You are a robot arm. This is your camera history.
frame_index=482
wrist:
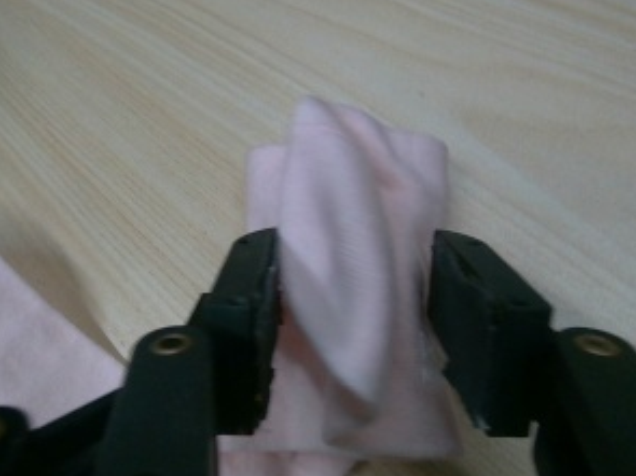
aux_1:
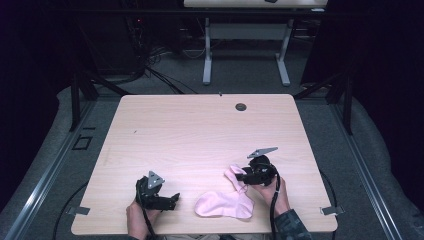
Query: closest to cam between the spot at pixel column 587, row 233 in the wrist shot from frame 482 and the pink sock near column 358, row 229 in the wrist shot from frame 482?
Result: the pink sock near column 358, row 229 in the wrist shot from frame 482
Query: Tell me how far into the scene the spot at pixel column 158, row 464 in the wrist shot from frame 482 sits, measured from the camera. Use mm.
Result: 49 mm
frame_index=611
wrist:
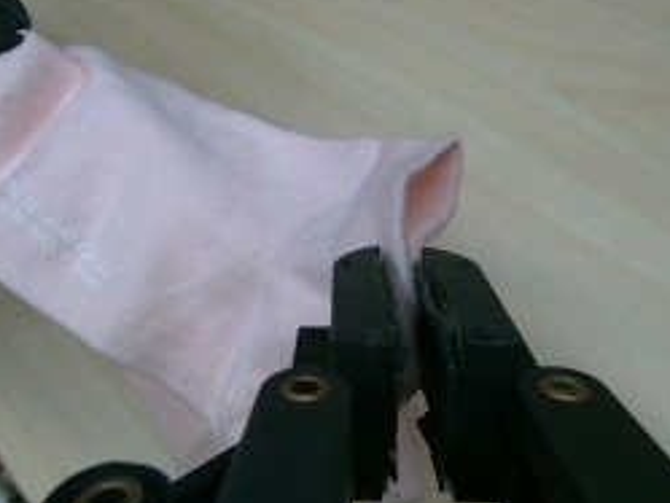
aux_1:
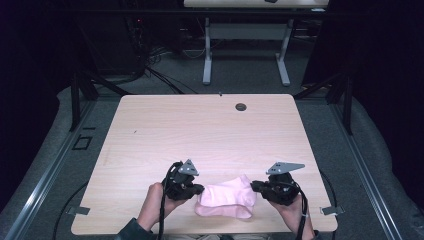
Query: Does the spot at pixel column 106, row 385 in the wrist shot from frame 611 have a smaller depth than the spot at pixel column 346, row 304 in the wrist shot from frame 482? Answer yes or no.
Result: no
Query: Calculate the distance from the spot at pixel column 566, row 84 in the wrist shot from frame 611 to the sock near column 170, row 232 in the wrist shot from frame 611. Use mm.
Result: 177 mm
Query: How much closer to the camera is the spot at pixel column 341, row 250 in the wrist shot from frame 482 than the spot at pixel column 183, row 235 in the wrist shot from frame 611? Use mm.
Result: 32 mm
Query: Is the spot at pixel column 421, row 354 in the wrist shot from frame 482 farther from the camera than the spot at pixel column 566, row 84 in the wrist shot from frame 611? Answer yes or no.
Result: no
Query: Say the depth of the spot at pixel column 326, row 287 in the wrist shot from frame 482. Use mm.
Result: 94 mm
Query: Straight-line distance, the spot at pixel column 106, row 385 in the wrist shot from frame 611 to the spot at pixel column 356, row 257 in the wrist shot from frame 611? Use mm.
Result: 146 mm
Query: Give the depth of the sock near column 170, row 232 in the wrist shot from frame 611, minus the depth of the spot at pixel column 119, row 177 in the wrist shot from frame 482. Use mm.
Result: -36 mm
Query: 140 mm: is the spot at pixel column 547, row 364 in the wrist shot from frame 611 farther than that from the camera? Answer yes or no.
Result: yes
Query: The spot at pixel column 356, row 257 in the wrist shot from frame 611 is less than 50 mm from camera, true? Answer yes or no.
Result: no
